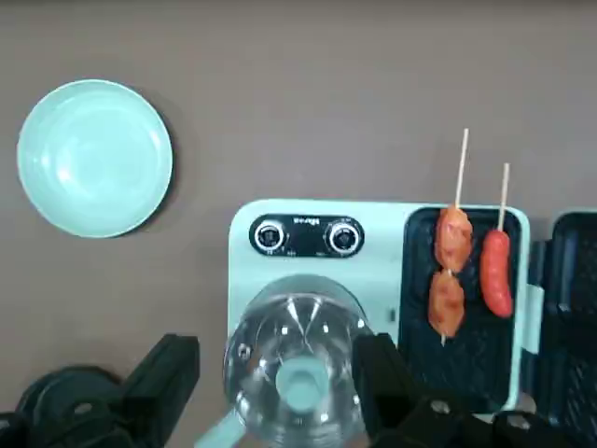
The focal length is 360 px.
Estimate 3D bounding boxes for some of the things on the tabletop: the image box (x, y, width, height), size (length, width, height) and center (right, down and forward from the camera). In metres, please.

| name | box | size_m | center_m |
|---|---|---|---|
| mint green plate | [18, 79, 155, 159] | [0.201, 0.197, 0.016] | [-0.267, -0.085, 0.479] |

